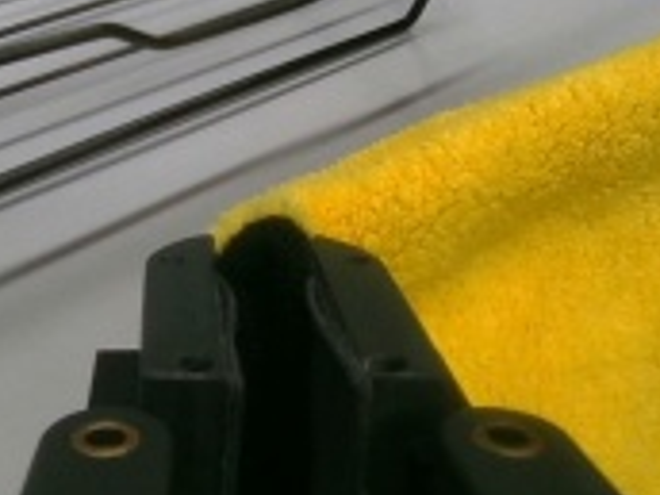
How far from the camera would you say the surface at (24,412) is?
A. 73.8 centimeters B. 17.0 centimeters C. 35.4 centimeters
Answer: B
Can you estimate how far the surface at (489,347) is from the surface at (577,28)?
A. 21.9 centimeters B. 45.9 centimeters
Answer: A
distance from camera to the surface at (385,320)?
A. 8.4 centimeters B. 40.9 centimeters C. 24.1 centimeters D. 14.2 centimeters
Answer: A
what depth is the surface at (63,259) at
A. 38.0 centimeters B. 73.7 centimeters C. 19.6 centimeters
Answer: C
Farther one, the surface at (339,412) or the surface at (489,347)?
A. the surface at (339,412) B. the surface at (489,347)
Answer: B
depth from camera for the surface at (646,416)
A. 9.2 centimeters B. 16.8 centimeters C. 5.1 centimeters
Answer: B
